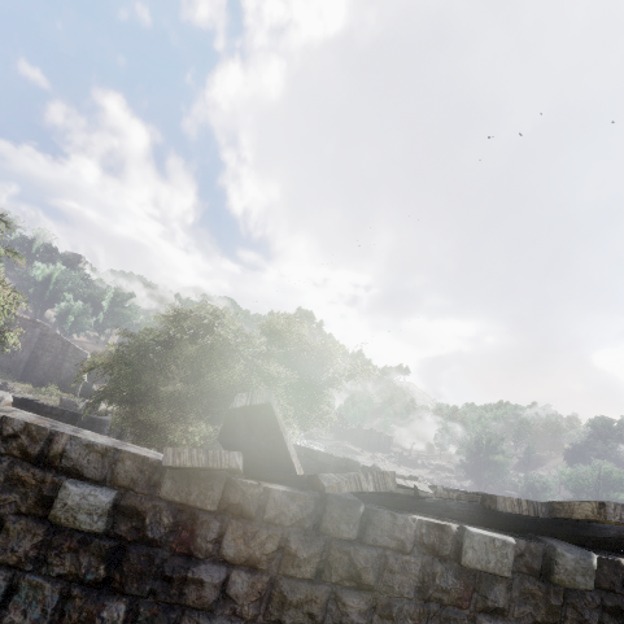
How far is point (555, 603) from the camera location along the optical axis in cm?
386

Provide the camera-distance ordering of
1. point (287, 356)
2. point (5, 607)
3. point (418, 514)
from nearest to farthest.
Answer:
point (5, 607)
point (418, 514)
point (287, 356)

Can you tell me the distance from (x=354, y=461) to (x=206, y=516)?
1013cm

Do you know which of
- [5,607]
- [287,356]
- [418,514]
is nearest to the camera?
[5,607]

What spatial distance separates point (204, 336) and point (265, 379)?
3.27 meters

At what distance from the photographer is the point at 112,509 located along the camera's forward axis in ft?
11.8

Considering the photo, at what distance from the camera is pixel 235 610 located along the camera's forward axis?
355 cm

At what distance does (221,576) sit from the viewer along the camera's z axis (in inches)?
142

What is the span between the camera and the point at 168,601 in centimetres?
350

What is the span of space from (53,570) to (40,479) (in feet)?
2.56

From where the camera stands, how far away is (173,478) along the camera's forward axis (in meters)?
3.73

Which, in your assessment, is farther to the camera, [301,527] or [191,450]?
[301,527]

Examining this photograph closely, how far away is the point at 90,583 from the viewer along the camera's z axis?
136 inches

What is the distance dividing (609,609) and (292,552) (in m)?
3.40

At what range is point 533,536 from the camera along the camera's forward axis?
4336 mm

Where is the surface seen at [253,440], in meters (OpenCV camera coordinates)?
(-0.59, 1.35, 4.15)

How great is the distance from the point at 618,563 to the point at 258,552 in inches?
151

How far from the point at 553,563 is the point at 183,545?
367cm

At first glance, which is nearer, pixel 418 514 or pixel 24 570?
pixel 24 570

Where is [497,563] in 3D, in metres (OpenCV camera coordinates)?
(1.85, 2.52, 3.80)

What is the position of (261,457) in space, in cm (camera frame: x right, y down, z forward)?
(-54, 162, 439)

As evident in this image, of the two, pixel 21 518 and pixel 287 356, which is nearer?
pixel 21 518

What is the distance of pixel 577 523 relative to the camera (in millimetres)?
4628
